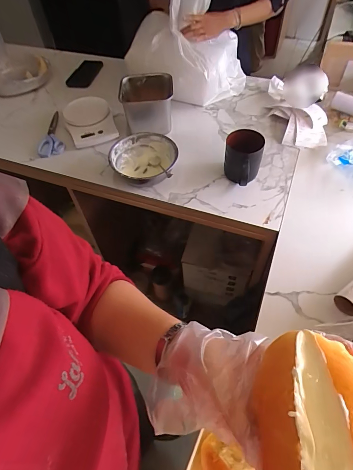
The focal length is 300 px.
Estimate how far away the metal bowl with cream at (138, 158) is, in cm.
73.1
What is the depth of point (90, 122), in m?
0.837
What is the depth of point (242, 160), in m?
0.650
